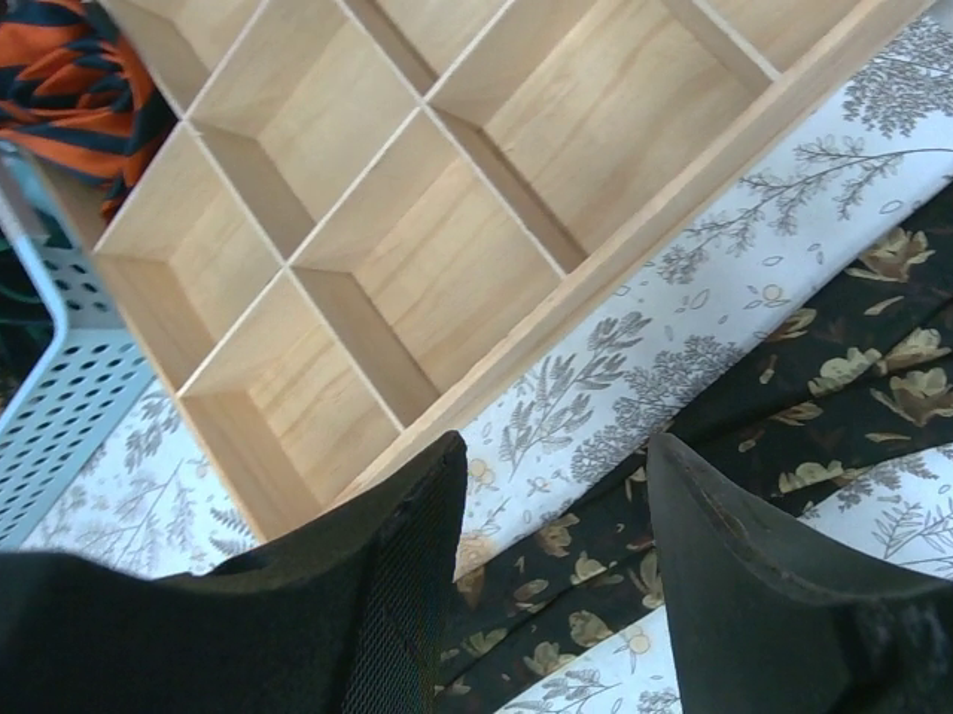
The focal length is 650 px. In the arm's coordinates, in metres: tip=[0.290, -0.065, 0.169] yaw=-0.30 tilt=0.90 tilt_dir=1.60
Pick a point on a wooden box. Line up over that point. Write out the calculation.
Wooden box: at (408, 216)
Spot straight below the gripper: (693, 391)
Error right in the image ≈ -0.153 m
Error up in the image ≈ 0.092 m
Image right, in the arm's axes = (cos(yaw), sin(yaw)) = (cos(-0.30), sin(-0.30)) = (0.955, -0.296)
Image up, in the arm's axes = (-sin(yaw), cos(yaw)) = (0.296, 0.955)
Move = error right * image right + error up * image up = -0.153 * (0.955, -0.296) + 0.092 * (0.296, 0.955) = (-0.119, 0.133) m
New position = tip + move = (0.290, -0.065) + (-0.119, 0.133) = (0.171, 0.068) m
Length of the move = sqrt((-0.119)^2 + 0.133^2) = 0.178 m
Lined up before moving (within 0.02 m)? 0.178 >= 0.02, so no
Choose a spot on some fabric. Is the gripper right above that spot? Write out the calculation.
Fabric: at (66, 97)
Spot straight below the gripper: (693, 391)
Error right in the image ≈ -0.354 m
Error up in the image ≈ 0.168 m
Image right, in the arm's axes = (cos(yaw), sin(yaw)) = (cos(-0.30), sin(-0.30)) = (0.955, -0.296)
Image up, in the arm's axes = (-sin(yaw), cos(yaw)) = (0.296, 0.955)
Move = error right * image right + error up * image up = -0.354 * (0.955, -0.296) + 0.168 * (0.296, 0.955) = (-0.288, 0.265) m
New position = tip + move = (0.290, -0.065) + (-0.288, 0.265) = (0.002, 0.200) m
Length of the move = sqrt((-0.288)^2 + 0.265^2) = 0.391 m
Lined up (within 0.02 m)? 0.391 >= 0.02, so no
